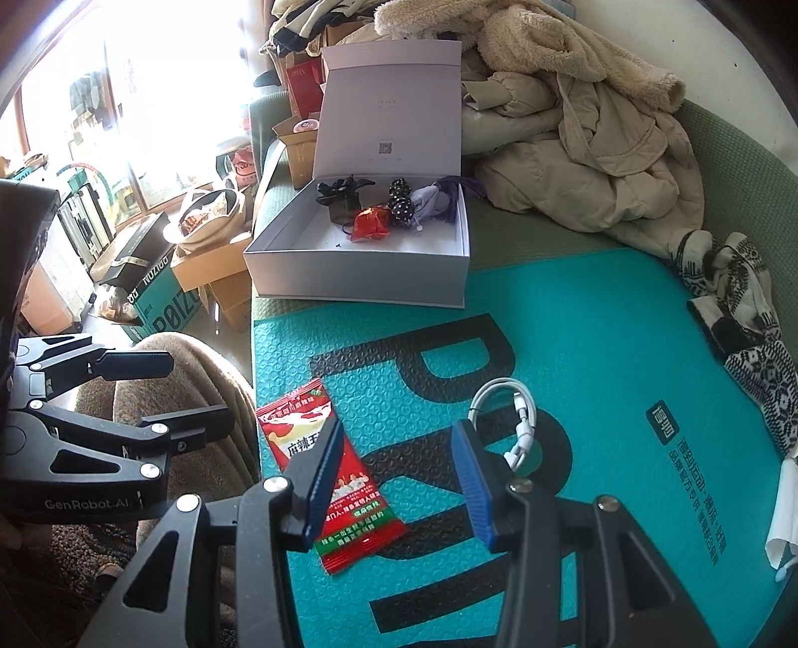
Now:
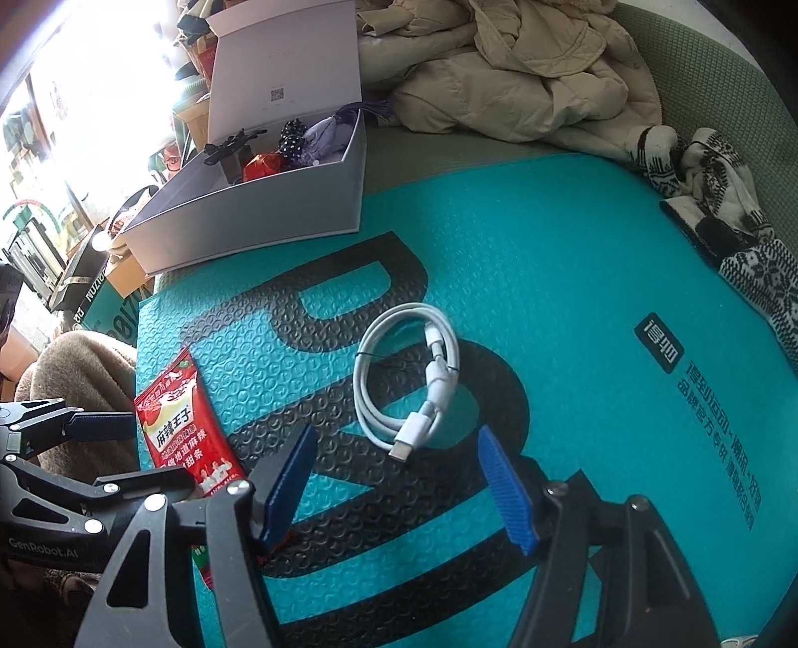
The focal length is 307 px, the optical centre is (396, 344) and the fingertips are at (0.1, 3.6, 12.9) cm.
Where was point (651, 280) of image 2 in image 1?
[666, 373]
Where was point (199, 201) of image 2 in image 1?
[336, 252]
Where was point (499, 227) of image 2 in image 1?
[565, 321]
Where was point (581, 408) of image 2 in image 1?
[603, 464]
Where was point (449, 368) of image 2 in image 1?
[530, 426]
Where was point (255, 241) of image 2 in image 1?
[376, 296]
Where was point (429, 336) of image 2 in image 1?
[517, 403]
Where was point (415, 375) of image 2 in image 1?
[506, 428]
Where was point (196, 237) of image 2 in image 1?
[325, 280]
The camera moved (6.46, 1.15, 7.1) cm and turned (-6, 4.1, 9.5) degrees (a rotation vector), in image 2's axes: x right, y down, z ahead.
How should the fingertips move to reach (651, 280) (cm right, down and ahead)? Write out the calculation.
In image 1: (666, 373)
Lens distortion: too large to triangulate
Depth ≈ 17.9 cm
Right of the camera ≈ 20.5 cm
Down from the camera ≈ -5.2 cm
Offset = (right, down, depth) - fingertips = (20.5, -5.2, 17.9) - (0.1, 3.6, 12.9) = (20.4, -8.8, 5.0) cm
Would closing now pinch that exact spot? no
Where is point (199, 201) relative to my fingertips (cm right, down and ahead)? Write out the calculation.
In image 1: (336, 252)
Lens distortion: too large to triangulate
Depth ≈ 17.9 cm
Right of the camera ≈ -15.0 cm
Down from the camera ≈ -10.9 cm
Offset = (right, down, depth) - fingertips = (-15.0, -10.9, 17.9) - (0.1, 3.6, 12.9) = (-15.1, -14.5, 5.0) cm
Would closing now pinch that exact spot? no
